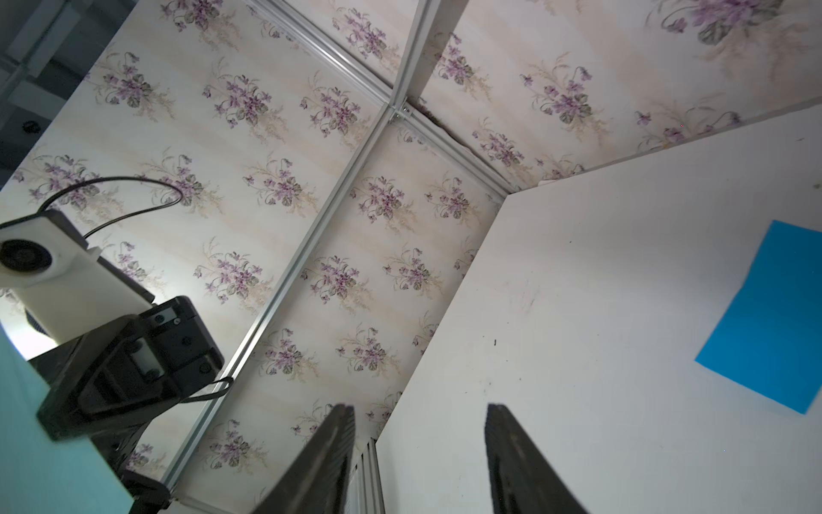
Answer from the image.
[request] How far to the side of the end effector does the bright blue paper at pixel column 752, row 350 lie? Reply in plain English.
[reply] Relative to the jaws, the side-to-side position of the bright blue paper at pixel column 752, row 350 is 265 millimeters right.
[request] how much further does the gripper need to advance to be level with the bright blue paper at pixel column 752, row 350
Reply in plain English.
[reply] Looking down the gripper's axis, the fingertips are behind the bright blue paper at pixel column 752, row 350 by 111 millimeters.
